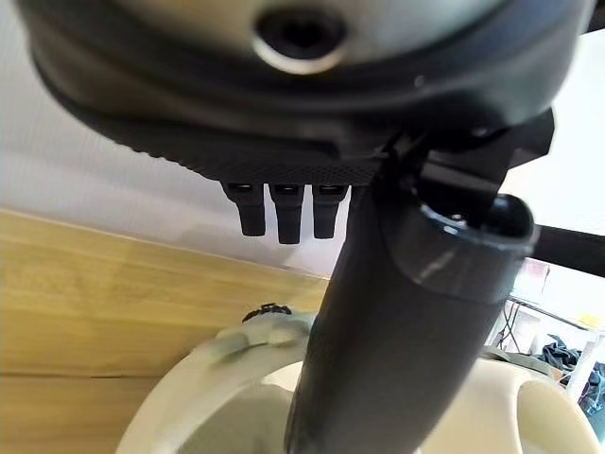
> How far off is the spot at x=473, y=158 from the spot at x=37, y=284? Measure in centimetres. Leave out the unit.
19.6
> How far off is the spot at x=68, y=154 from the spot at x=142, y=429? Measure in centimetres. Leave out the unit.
15.0
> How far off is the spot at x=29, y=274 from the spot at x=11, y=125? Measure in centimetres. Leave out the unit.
7.9
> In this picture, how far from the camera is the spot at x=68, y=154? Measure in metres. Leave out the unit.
0.160
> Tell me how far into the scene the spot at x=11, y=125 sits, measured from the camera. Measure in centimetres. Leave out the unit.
14.5
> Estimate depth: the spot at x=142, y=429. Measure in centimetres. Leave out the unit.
11.0
